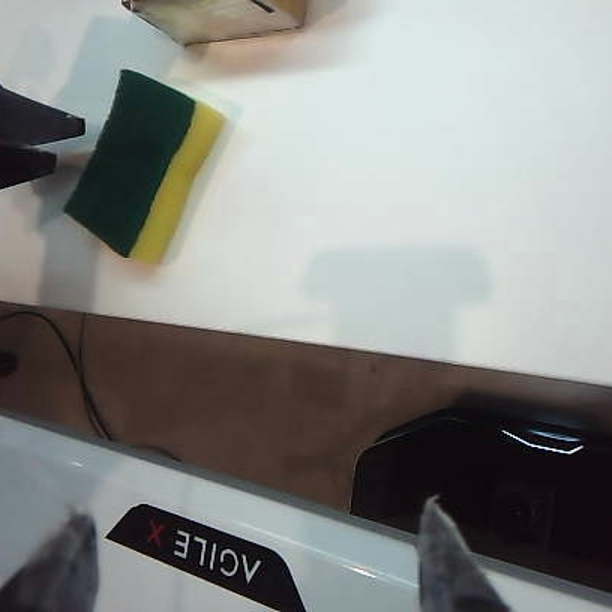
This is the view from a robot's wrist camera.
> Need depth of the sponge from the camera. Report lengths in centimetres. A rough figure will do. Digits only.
41
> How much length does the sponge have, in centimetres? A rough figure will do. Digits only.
10
